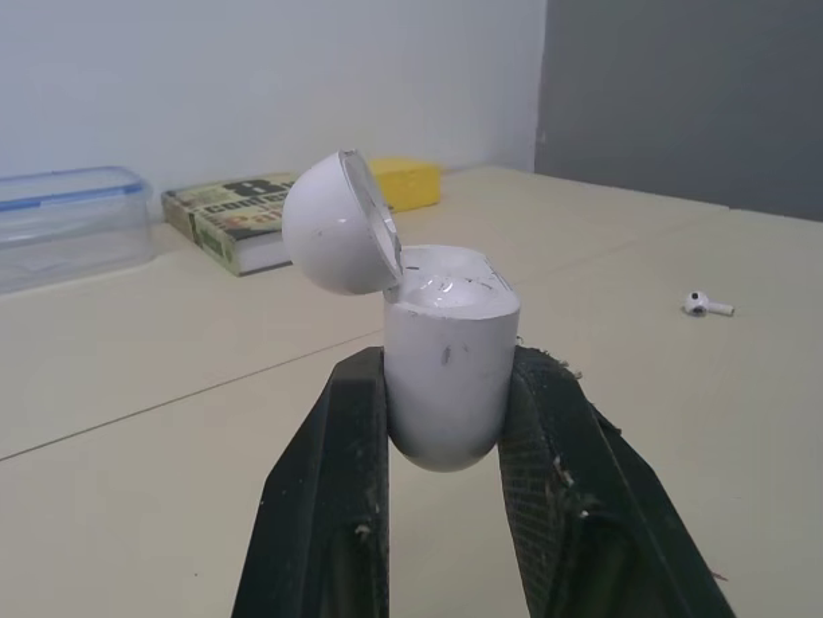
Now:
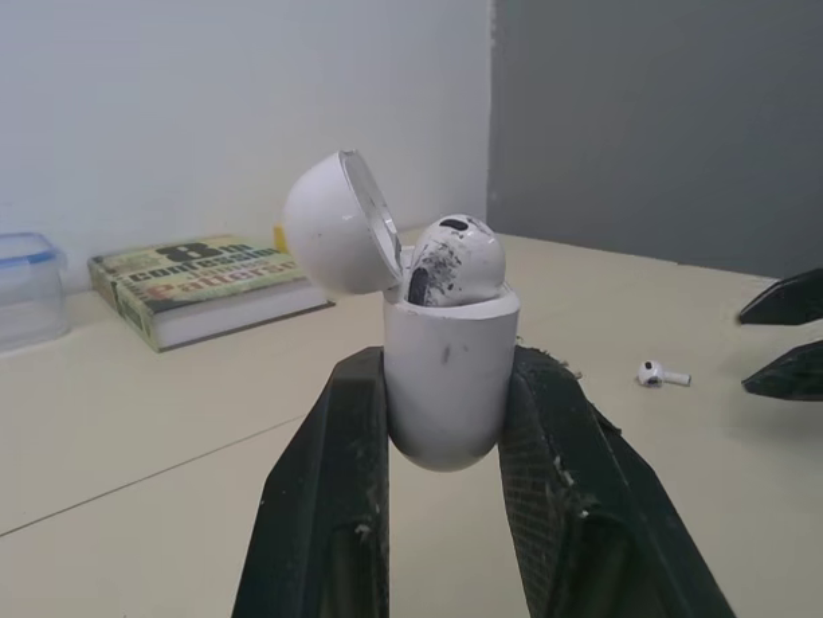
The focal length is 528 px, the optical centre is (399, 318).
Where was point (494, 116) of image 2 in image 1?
[547, 56]
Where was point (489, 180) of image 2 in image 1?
[538, 123]
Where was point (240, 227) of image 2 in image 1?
[299, 165]
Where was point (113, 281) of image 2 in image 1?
[190, 212]
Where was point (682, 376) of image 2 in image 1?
[726, 307]
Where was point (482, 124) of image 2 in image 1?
[534, 64]
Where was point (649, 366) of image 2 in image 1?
[695, 296]
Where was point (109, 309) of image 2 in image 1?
[185, 239]
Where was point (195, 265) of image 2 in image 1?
[262, 199]
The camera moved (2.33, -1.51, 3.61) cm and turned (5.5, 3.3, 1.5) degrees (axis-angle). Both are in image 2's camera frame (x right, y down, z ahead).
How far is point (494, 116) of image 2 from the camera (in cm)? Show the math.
Match in image 1: (547, 56)
Lens distortion: small
Without the rotation = (547, 56) rotated by (-5.5, -3.3, -1.5) degrees = (503, 116)
Parallax in x = 503 - 494 = 9 px, too small to triangulate
Depth by eye ≈ 87.0 cm
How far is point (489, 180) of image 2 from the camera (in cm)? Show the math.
Match in image 1: (538, 123)
Lens distortion: small
Without the rotation = (538, 123) rotated by (-5.5, -3.3, -1.5) degrees = (498, 178)
Parallax in x = 498 - 489 = 9 px, too small to triangulate
Depth by eye ≈ 91.2 cm
